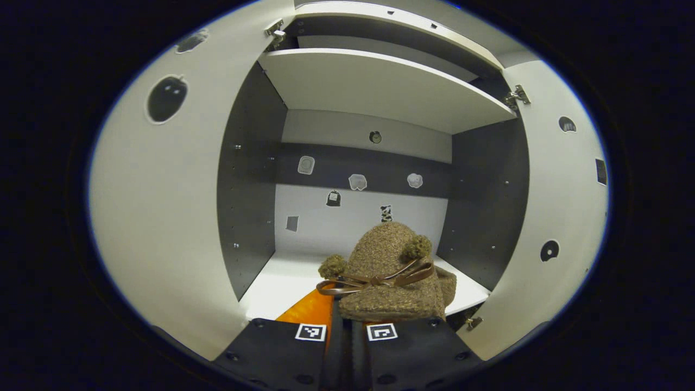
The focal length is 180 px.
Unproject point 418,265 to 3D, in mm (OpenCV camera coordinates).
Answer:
(51, 55, 107)

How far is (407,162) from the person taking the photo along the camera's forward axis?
1.462 feet

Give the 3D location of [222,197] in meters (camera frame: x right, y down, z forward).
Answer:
(-0.157, 0.001, 0.180)

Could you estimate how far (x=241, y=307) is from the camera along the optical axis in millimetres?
193

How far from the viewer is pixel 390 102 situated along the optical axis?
330mm

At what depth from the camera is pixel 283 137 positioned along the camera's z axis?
39.9 centimetres

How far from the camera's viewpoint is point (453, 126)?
384mm

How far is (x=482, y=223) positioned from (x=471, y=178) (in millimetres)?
140

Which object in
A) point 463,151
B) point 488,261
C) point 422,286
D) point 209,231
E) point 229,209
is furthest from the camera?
point 463,151

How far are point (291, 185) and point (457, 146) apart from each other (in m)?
0.50

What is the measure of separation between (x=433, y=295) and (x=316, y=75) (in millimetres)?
373

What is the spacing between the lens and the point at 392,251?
0.12m

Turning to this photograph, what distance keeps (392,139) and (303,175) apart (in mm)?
256

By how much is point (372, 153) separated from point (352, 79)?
8.86 inches

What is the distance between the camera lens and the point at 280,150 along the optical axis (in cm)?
40.3

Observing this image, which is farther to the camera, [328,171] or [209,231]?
[328,171]

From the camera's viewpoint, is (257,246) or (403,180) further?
(403,180)

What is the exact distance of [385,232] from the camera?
14.6cm

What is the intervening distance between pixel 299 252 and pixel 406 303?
430mm

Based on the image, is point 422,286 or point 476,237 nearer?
point 422,286

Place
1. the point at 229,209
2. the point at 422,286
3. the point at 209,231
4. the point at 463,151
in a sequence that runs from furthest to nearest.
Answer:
the point at 463,151
the point at 229,209
the point at 209,231
the point at 422,286

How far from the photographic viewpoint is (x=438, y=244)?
0.50 m

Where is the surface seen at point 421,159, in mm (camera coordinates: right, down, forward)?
(209, -122, 448)
